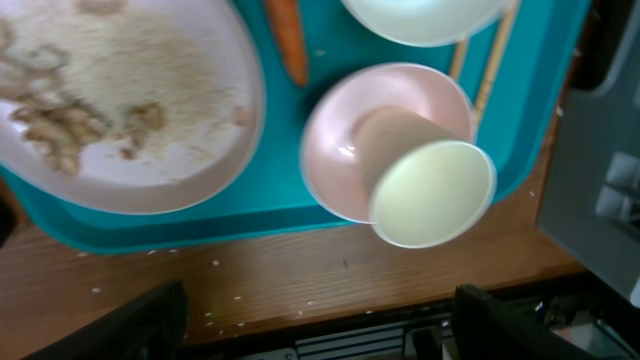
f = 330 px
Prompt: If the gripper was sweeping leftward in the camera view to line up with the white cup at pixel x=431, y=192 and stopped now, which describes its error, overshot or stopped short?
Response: Overshot.

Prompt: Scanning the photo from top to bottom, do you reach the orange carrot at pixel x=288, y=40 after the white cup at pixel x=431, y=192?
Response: No.

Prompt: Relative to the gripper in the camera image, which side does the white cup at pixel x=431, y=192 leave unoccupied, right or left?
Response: Left.

